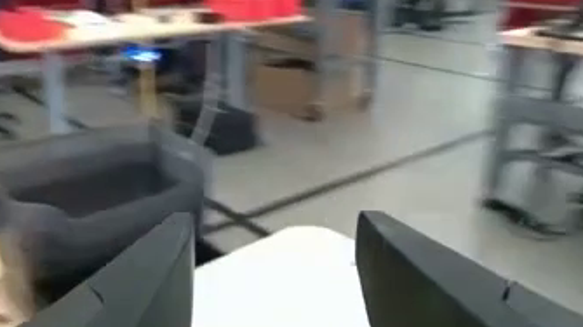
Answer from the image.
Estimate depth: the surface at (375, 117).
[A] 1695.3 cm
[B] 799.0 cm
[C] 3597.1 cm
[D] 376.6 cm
[D] 376.6 cm
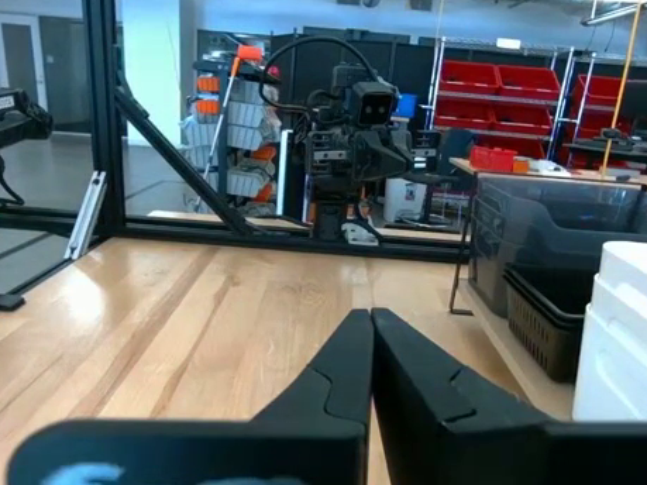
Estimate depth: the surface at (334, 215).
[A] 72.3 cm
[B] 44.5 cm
[A] 72.3 cm
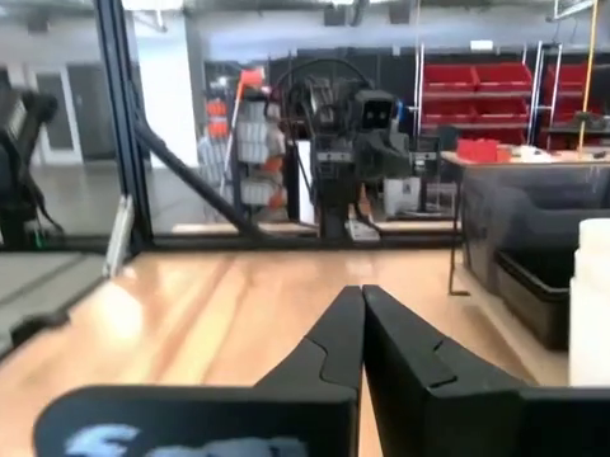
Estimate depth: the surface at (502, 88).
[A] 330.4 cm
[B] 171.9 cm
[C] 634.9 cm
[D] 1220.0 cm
[A] 330.4 cm
